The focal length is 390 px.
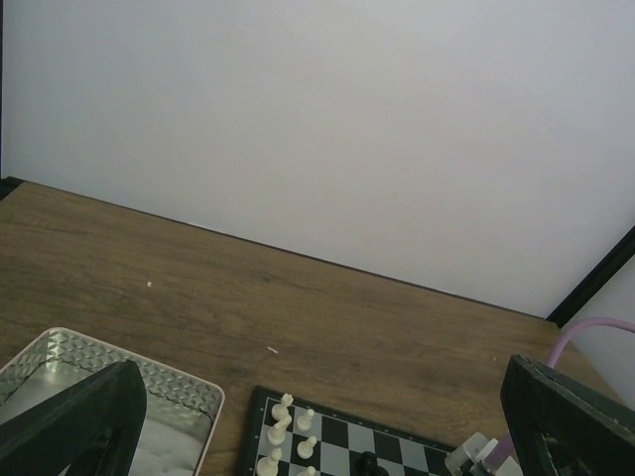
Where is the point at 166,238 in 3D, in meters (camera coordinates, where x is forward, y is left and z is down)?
(0.596, 0.239, -0.005)

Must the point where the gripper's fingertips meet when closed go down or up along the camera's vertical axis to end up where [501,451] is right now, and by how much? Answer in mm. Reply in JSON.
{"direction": "down", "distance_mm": 114}

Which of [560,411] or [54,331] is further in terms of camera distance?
[54,331]

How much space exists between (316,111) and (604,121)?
530 millimetres

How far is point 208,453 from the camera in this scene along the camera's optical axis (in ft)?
1.179

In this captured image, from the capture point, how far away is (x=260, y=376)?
457 millimetres

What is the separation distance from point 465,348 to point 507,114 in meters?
0.413

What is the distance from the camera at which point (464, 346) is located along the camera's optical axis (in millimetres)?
689

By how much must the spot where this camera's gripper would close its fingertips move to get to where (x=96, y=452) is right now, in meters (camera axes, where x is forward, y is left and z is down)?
(-0.014, 0.048, 0.010)

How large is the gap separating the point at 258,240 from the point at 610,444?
0.684 metres

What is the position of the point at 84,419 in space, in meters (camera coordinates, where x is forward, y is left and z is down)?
(0.072, 0.044, 0.034)

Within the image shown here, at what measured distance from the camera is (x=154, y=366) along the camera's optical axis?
356mm

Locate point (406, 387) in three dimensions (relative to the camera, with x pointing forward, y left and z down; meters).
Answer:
(0.543, -0.119, 0.204)

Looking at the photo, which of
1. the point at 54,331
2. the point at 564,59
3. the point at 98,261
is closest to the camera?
the point at 54,331

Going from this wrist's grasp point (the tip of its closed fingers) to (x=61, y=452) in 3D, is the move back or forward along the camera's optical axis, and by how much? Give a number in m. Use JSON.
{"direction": "back", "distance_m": 0.028}

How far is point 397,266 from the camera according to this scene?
0.807 meters

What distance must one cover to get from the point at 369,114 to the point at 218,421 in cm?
48.9

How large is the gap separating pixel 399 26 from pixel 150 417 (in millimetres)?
589

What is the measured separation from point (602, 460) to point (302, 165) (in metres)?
0.621

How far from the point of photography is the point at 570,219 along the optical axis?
81.0 centimetres

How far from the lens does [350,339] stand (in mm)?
578

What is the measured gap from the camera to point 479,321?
784 millimetres

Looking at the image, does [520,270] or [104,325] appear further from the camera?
[520,270]

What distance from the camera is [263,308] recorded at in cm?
55.7

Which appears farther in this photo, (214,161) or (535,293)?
(535,293)

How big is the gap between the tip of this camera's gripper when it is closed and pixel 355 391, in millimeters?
435

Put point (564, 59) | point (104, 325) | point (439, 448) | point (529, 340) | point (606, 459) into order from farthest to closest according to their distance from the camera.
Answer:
point (529, 340) → point (564, 59) → point (439, 448) → point (104, 325) → point (606, 459)
